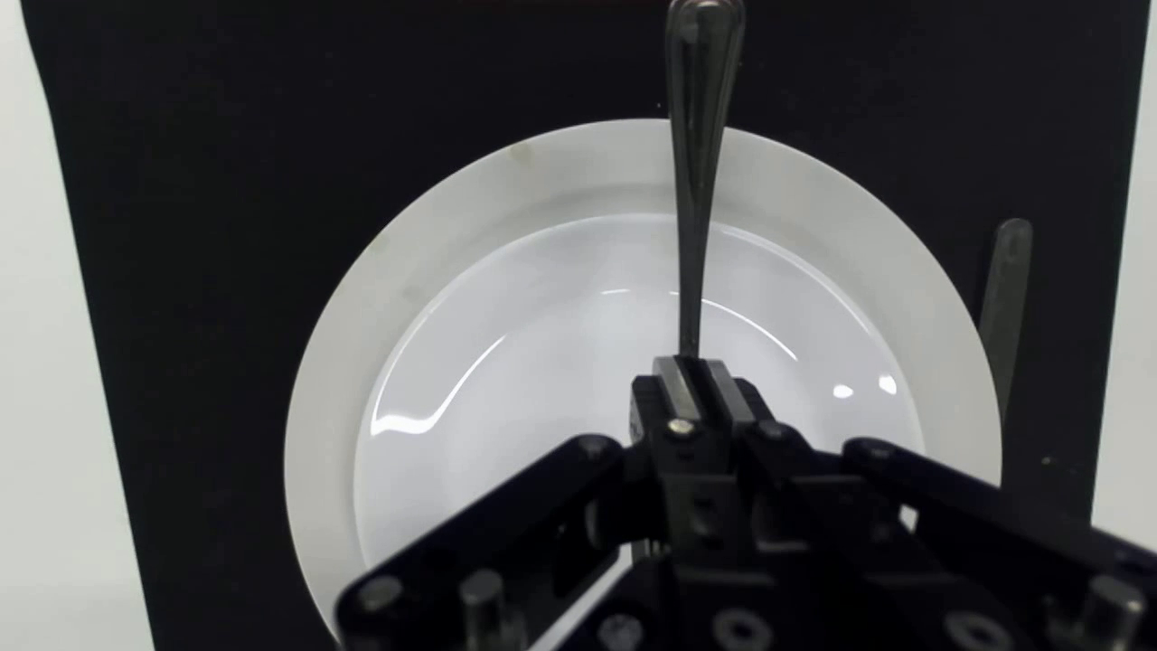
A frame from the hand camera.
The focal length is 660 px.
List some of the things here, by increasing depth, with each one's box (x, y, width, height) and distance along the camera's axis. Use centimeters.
1. white plate: [285, 120, 716, 505], 22.6 cm
2. black placemat: [24, 0, 1124, 651], 23.3 cm

